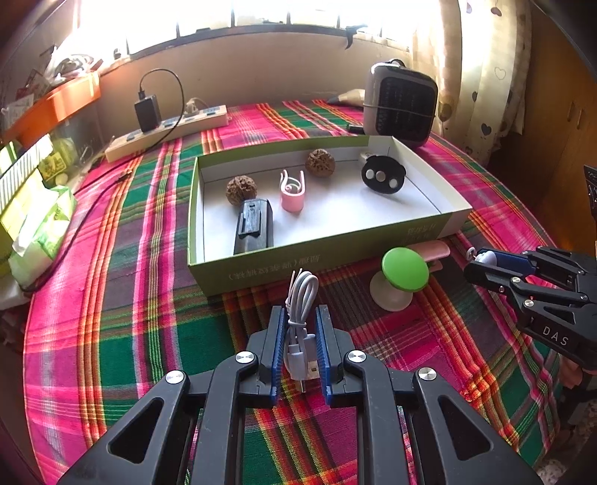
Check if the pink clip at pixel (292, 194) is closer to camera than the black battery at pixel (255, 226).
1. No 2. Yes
1

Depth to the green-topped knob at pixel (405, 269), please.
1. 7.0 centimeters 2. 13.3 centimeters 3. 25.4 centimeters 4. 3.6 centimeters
2

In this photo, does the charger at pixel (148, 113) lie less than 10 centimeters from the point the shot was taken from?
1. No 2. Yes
1

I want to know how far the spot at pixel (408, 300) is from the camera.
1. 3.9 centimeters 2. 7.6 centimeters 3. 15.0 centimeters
3

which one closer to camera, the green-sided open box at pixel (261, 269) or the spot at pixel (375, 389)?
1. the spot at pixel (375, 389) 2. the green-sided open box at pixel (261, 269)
1

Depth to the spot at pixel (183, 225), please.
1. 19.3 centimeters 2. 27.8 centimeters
1

